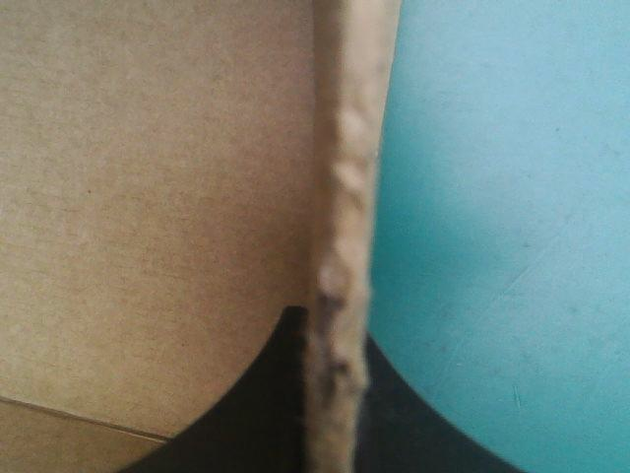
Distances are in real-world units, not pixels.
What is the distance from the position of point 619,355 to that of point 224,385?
0.141 metres

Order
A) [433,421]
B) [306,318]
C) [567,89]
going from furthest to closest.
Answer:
[567,89] > [306,318] > [433,421]

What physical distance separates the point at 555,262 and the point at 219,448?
5.86 inches

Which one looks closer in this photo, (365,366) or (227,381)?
(365,366)

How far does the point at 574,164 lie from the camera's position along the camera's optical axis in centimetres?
16.9

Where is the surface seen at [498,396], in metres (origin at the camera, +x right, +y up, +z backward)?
(0.069, -0.069, -0.184)

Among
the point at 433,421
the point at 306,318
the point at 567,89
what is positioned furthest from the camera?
the point at 567,89

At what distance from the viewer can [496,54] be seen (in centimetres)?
16.9

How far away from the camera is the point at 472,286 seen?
0.180 metres

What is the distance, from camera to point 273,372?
0.086 metres

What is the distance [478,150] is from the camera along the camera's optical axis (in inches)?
6.84

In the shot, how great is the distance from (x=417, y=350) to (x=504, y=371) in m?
0.032

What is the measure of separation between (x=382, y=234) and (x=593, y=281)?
7.5 cm

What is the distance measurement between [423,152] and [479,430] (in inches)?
4.25

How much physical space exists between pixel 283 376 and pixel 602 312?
0.457 ft

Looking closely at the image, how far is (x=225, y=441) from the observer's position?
0.065m

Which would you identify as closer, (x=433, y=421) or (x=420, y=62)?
(x=433, y=421)

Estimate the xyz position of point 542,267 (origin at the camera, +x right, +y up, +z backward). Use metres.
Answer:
(0.082, -0.019, -0.175)

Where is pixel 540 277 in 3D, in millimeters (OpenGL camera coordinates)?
(81, -23, -176)

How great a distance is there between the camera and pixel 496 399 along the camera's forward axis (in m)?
0.184

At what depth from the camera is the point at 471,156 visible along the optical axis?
174mm

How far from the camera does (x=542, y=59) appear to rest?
0.166 metres
